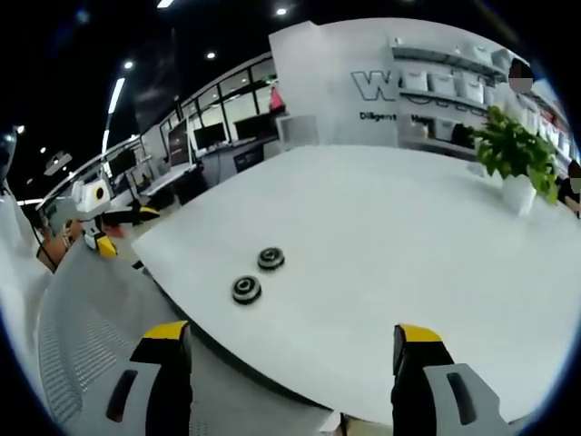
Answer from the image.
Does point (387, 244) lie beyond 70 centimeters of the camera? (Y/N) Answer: N
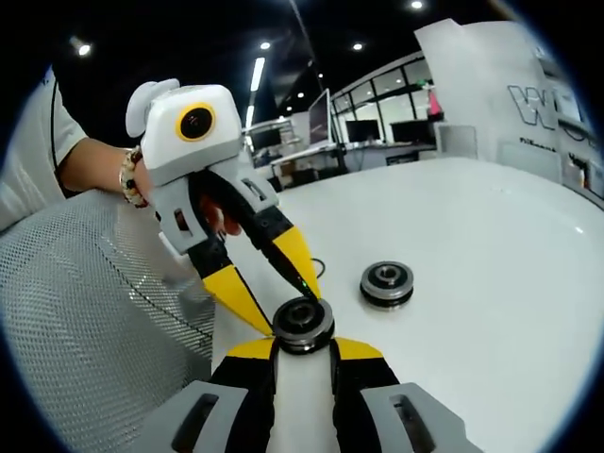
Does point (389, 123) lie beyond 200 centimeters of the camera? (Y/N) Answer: Y
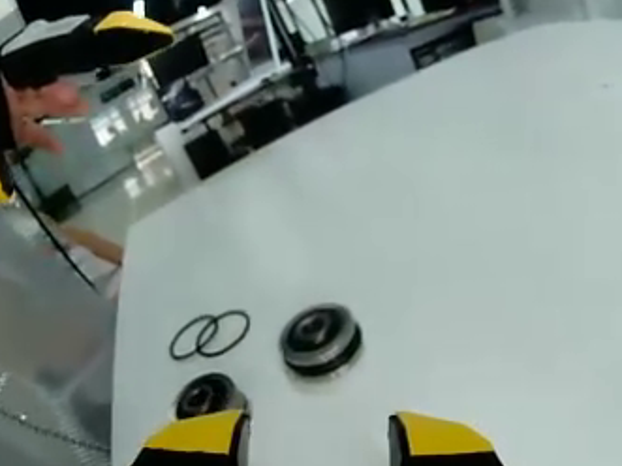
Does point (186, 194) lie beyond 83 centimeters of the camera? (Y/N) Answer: N
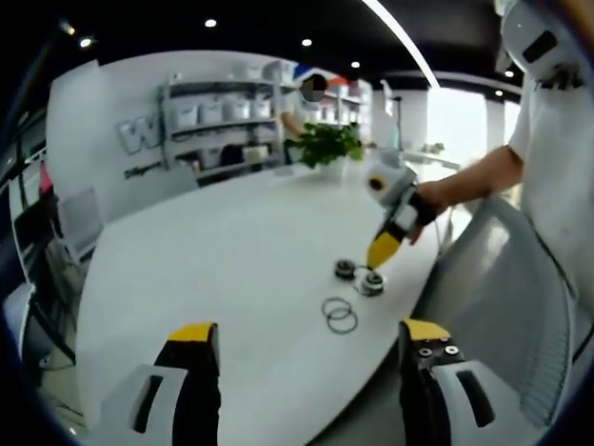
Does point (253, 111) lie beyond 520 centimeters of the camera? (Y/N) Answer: N
